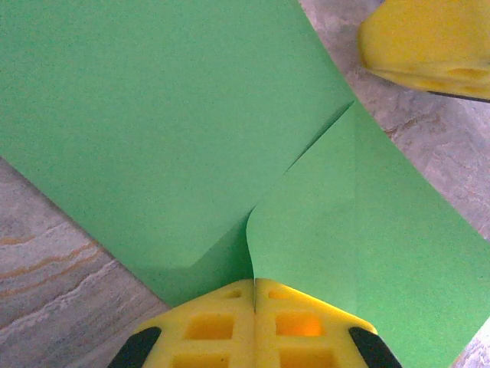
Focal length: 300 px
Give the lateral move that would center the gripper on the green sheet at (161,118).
2.5cm left
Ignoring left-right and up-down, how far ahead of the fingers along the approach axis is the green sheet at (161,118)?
about 1.3cm
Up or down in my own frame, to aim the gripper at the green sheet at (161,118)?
up
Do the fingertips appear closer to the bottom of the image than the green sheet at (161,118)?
yes
